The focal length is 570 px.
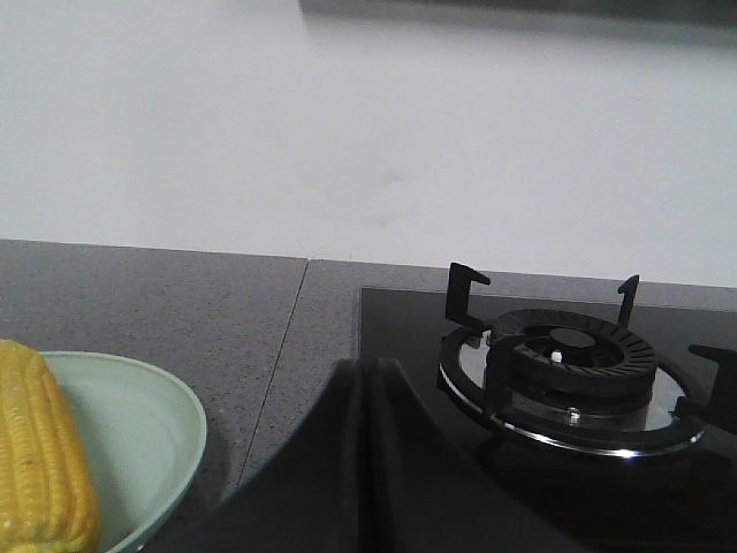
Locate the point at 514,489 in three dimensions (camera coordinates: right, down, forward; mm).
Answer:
(75, 118, 299)

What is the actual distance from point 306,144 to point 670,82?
396 mm

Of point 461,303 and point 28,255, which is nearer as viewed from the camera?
point 461,303

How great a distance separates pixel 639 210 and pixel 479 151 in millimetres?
198

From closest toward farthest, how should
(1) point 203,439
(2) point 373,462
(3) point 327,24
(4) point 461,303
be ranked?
(2) point 373,462, (1) point 203,439, (4) point 461,303, (3) point 327,24

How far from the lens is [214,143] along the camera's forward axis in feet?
2.056

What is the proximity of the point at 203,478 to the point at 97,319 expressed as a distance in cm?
23.3

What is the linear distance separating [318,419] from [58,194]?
65.4cm

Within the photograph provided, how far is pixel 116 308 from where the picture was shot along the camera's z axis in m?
0.496

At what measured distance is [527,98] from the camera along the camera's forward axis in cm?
61.6

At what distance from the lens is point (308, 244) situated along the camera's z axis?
2.181ft

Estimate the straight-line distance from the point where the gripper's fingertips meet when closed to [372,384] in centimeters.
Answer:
2.0

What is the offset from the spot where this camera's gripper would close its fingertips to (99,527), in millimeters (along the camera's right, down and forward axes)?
(-105, 74, 104)

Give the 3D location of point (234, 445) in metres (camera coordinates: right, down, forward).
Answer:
(-0.076, 0.104, 0.323)

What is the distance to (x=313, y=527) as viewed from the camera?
0.203ft

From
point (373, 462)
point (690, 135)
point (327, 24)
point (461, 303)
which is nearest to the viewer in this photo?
point (373, 462)

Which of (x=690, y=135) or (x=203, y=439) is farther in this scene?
(x=690, y=135)

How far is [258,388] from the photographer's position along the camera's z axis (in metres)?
0.384

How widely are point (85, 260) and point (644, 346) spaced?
53.3 centimetres

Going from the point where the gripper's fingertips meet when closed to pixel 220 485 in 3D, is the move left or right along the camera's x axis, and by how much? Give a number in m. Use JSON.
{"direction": "left", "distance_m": 0.076}

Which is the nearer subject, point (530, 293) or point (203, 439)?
point (203, 439)

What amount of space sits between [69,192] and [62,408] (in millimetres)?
435

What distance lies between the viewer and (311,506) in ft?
0.218

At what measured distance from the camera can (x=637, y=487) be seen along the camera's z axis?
1.007 feet

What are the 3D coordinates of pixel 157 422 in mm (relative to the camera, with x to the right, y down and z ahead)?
(-119, 90, 322)

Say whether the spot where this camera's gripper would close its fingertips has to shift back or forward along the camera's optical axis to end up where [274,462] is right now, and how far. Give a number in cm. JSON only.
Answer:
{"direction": "back", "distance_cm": 4.3}

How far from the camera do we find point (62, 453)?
241 millimetres
